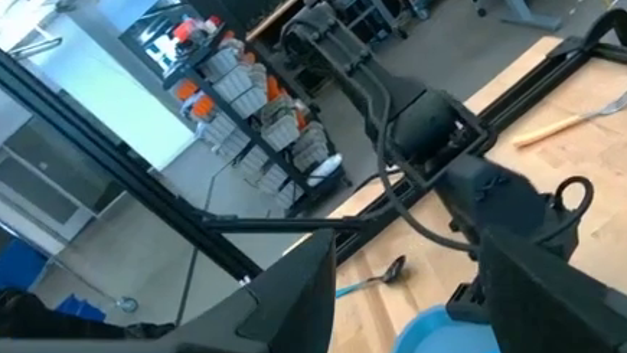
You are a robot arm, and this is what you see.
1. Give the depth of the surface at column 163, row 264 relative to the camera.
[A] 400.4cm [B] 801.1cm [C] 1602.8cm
[A] 400.4cm
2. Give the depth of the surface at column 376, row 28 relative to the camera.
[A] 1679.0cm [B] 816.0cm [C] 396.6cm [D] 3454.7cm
[C] 396.6cm
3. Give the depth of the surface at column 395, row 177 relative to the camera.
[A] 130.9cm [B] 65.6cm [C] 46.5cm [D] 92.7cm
[D] 92.7cm
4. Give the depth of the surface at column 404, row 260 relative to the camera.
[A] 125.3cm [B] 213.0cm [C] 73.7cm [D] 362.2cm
[C] 73.7cm
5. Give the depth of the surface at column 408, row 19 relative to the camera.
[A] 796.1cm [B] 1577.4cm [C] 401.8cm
[C] 401.8cm
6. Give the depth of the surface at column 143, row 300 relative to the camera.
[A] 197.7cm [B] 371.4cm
[B] 371.4cm
